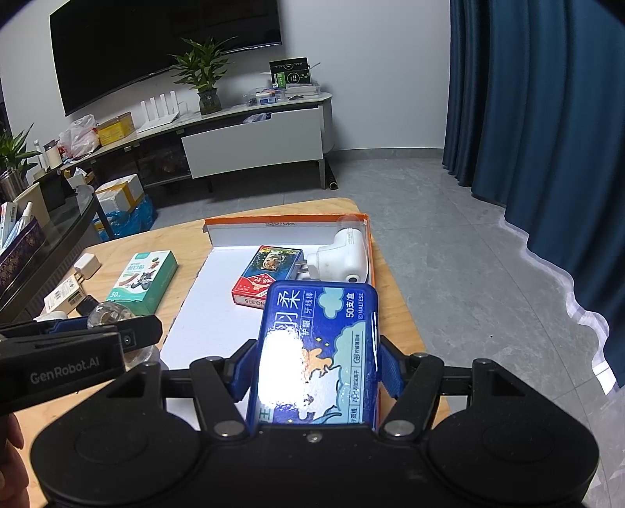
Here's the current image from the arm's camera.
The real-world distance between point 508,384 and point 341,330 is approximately 73 mm.
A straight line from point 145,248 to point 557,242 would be 1229 mm long.
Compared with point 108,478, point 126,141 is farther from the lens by 1096 mm.
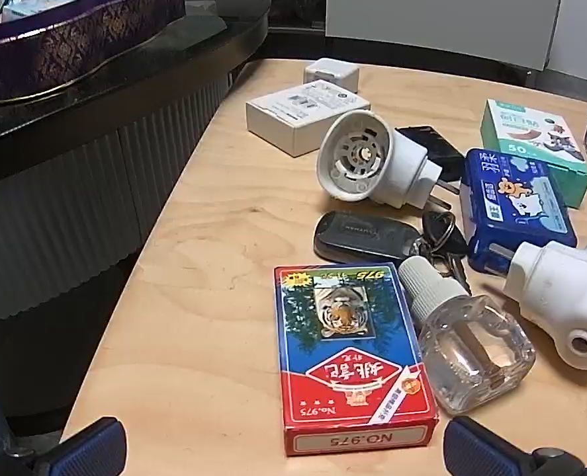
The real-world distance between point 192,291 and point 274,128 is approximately 154 mm.
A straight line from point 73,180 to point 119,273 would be 129 mm long.
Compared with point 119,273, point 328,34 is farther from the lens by 763 mm.
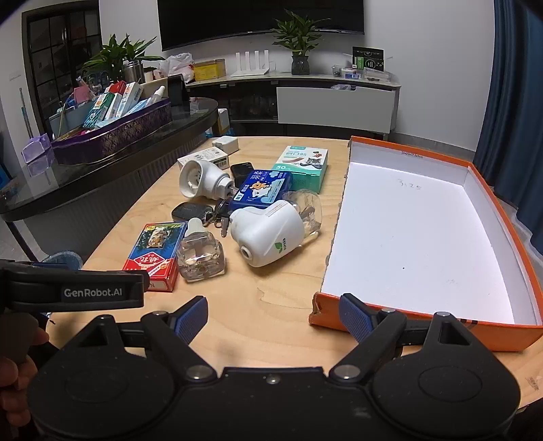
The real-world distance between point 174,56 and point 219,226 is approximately 1628 mm.
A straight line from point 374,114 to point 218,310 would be 1255 mm long.
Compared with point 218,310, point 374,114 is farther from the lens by 886 mm.
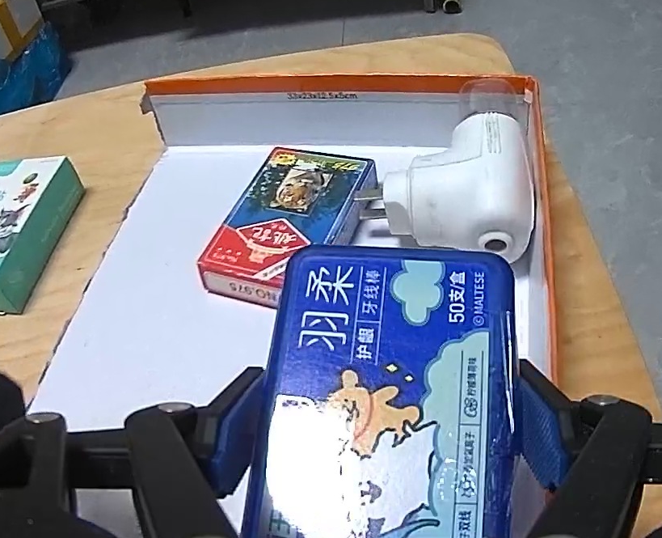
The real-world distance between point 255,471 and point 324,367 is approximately 26 mm.
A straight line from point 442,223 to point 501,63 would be 198 mm long.
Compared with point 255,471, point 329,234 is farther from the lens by 157 mm.
